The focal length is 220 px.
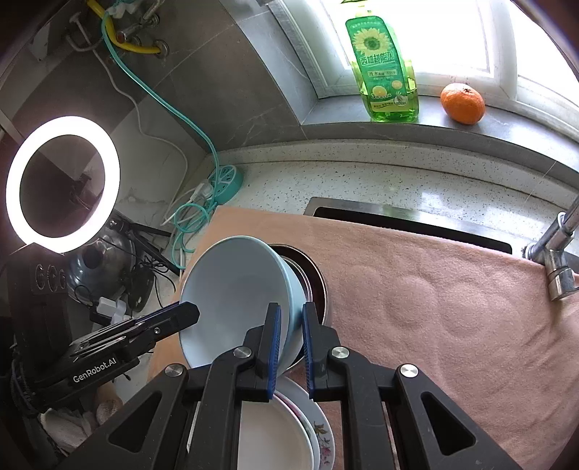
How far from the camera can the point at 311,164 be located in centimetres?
44.5

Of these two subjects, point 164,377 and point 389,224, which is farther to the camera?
point 389,224

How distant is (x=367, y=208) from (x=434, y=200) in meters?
0.112

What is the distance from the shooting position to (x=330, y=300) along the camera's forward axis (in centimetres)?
26.1

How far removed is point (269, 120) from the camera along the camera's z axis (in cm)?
39.7

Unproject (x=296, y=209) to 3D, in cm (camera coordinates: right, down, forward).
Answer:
(1.1, -7.7, 40.5)

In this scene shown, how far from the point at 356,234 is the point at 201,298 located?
0.209 meters

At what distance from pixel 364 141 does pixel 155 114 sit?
0.525 metres

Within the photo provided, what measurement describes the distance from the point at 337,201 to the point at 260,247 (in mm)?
264

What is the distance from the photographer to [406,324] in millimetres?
213

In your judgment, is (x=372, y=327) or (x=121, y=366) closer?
(x=121, y=366)

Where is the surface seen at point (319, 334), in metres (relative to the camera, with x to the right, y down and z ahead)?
(0.012, 0.036, 0.091)

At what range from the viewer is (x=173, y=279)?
0.481 meters

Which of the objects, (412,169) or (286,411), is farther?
(412,169)

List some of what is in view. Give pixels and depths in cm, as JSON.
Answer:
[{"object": "floral-rimmed plate", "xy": [323, 437], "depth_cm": 17.2}, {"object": "white plate", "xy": [267, 434], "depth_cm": 20.2}]

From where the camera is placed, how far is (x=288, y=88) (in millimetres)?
328

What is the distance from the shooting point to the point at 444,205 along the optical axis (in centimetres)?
28.2

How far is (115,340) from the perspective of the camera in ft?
0.327
